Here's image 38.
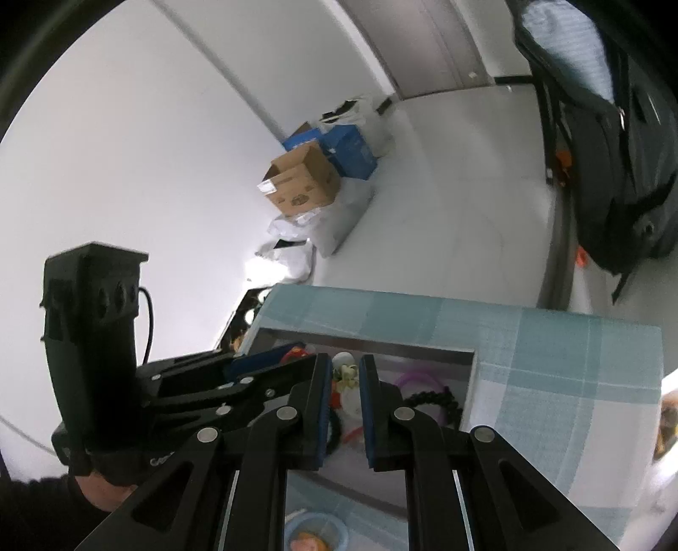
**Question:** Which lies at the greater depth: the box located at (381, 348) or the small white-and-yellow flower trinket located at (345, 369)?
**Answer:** box

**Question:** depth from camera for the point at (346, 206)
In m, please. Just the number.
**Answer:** 1.016

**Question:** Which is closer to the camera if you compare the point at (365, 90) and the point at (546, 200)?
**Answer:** point at (546, 200)

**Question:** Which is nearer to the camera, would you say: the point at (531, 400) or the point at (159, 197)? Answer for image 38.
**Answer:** point at (531, 400)

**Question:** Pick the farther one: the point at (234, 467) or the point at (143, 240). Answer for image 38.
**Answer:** point at (143, 240)

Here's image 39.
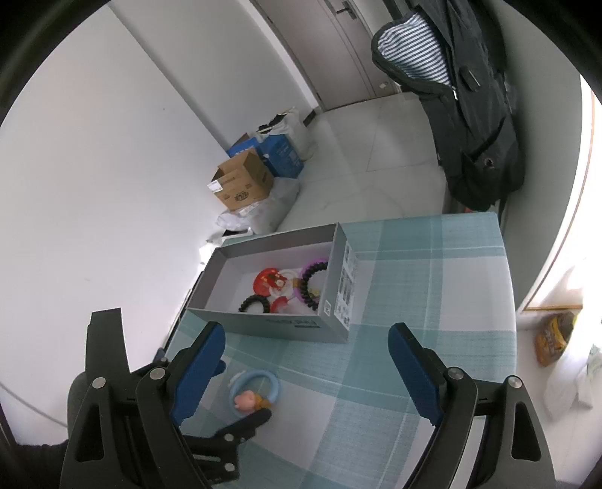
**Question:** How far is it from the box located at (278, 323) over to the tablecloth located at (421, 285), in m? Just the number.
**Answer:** 0.136

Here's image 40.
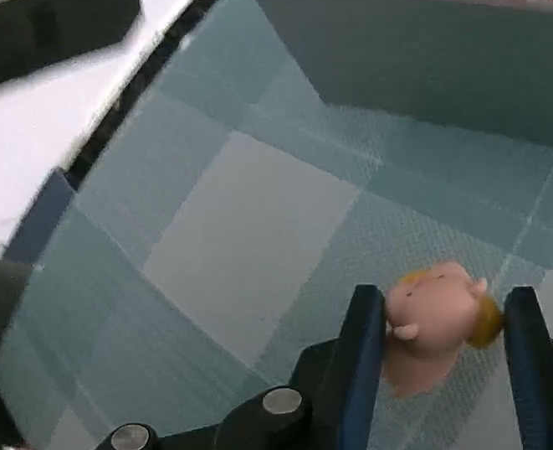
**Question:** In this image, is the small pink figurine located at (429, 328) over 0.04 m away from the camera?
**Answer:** yep

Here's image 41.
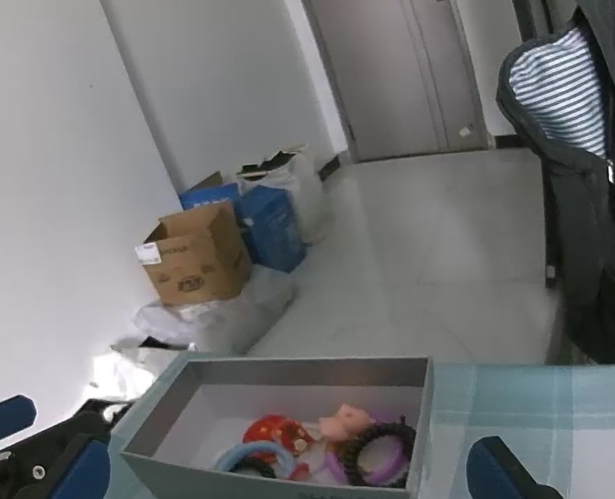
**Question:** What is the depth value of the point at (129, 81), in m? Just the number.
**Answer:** 1.242

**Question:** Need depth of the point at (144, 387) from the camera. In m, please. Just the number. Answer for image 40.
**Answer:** 0.197

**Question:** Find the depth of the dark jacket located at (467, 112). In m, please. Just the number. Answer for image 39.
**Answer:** 0.245

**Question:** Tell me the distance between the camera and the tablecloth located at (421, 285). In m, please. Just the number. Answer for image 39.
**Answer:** 0.195

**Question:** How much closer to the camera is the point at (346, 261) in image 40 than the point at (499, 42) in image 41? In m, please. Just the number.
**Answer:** 1.767

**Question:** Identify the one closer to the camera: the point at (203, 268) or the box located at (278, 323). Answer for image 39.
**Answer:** box located at (278, 323)

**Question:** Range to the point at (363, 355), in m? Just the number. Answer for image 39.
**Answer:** 0.181

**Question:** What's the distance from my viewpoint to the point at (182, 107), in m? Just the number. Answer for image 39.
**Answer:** 1.018

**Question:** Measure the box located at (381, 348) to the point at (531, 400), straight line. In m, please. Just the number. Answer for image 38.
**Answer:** 0.115

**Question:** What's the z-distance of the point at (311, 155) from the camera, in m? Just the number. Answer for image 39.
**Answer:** 1.569

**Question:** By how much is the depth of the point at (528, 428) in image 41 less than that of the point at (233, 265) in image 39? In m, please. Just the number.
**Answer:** 0.092

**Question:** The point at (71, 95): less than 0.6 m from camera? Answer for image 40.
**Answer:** nope

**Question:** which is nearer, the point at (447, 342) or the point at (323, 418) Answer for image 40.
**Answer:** point at (323, 418)

